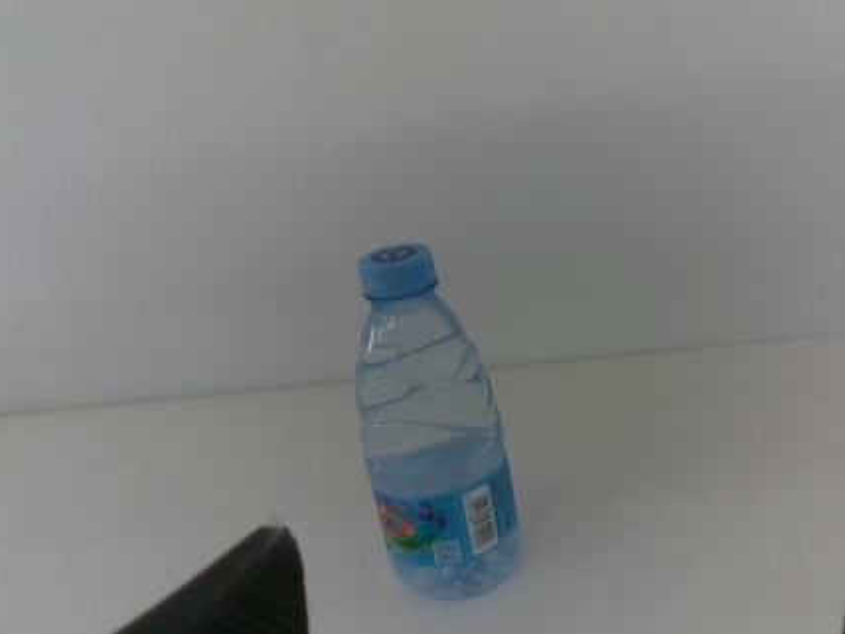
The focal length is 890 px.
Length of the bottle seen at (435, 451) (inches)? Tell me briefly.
Roughly 7 inches.
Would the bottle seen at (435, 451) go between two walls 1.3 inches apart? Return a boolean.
false
